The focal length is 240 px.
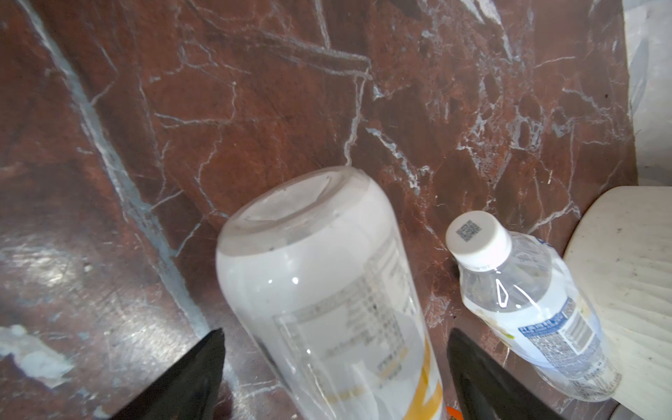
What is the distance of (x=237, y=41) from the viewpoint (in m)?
0.103

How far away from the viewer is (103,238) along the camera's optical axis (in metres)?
0.095

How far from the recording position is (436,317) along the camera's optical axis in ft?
0.606

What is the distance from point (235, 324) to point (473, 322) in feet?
0.640

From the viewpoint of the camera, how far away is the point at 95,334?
9.9 cm

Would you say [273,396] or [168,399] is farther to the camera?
[273,396]

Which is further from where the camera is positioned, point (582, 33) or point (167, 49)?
point (582, 33)

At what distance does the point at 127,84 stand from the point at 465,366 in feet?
0.514

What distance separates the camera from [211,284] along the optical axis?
11.4 centimetres

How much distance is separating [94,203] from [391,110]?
0.146 meters

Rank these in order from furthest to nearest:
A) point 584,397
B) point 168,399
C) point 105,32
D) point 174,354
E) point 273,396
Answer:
1. point 584,397
2. point 273,396
3. point 174,354
4. point 105,32
5. point 168,399

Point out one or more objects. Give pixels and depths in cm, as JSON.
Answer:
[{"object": "white-capped bottle", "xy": [527, 309], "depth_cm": 13.2}]

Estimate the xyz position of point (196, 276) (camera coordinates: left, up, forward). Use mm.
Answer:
(65, -30, 111)

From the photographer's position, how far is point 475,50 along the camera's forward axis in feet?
0.522

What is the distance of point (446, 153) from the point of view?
0.163 meters

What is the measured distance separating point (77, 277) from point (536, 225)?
321mm

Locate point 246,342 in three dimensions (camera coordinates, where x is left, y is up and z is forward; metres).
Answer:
(0.047, -0.067, 0.126)

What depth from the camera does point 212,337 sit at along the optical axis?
86 mm
